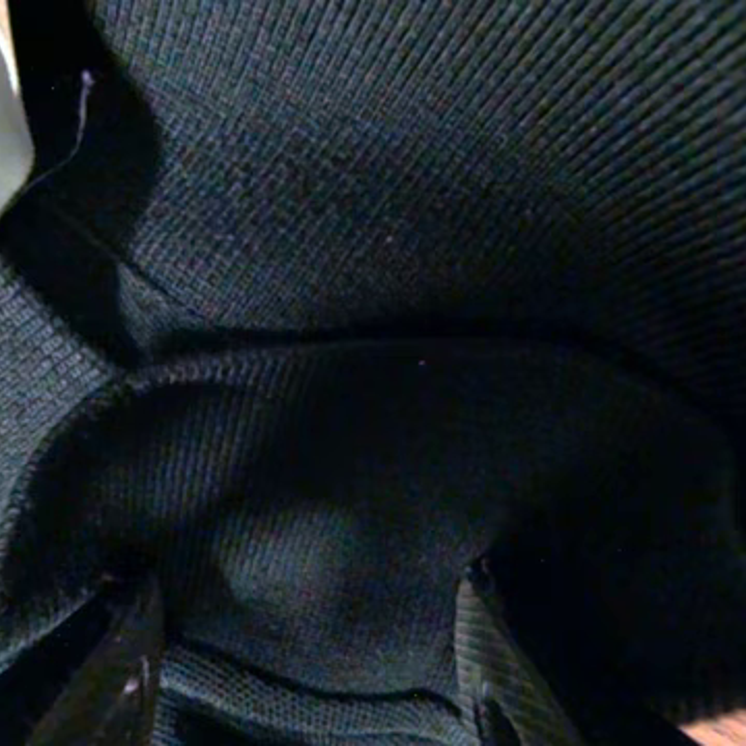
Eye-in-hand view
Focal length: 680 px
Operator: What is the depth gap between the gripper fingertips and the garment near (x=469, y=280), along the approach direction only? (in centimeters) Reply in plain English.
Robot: Counting only the direction the gripper points, the garment near (x=469, y=280) is ahead of the jaw tips by 1.0 cm.
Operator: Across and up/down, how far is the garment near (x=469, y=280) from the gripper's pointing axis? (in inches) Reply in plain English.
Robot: In gripper coordinates, pointing the fingers straight at the garment near (x=469, y=280) calls for a shift of 0.8 in to the right and 1.8 in up.
